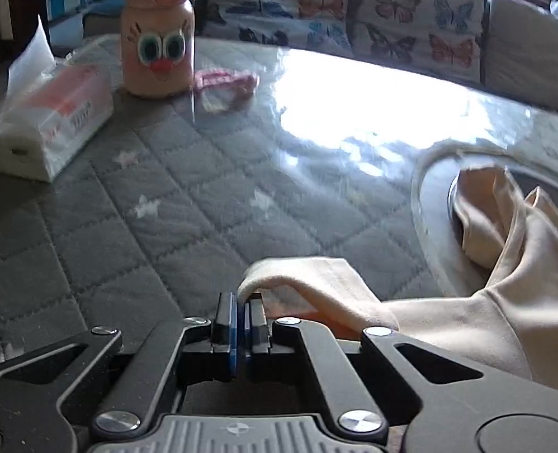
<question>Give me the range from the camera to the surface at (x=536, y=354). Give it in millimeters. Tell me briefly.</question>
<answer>Around 209 mm.</answer>
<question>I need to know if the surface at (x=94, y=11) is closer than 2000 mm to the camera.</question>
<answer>Yes</answer>
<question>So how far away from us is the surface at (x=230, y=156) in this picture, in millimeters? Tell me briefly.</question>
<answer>Looks like 357 mm.</answer>
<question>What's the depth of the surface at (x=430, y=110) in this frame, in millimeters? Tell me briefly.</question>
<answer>I'd say 499 mm.</answer>
